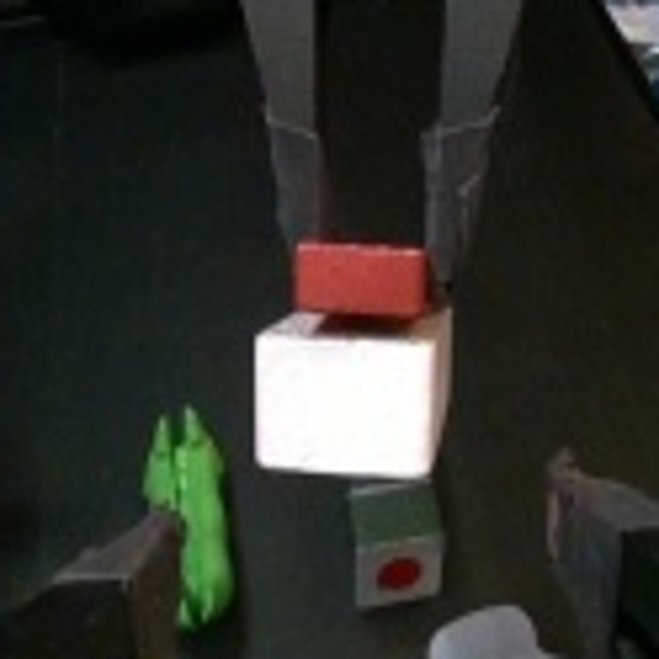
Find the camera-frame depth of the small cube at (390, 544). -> The camera sees the small cube at (390, 544) at a depth of 33.2 cm.
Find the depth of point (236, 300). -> The camera sees point (236, 300) at a depth of 45.2 cm.
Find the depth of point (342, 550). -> The camera sees point (342, 550) at a depth of 36.8 cm.
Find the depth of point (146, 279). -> The camera sees point (146, 279) at a depth of 46.3 cm.
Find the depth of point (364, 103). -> The camera sees point (364, 103) at a depth of 54.5 cm.
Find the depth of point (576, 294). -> The camera sees point (576, 294) at a depth of 44.8 cm.
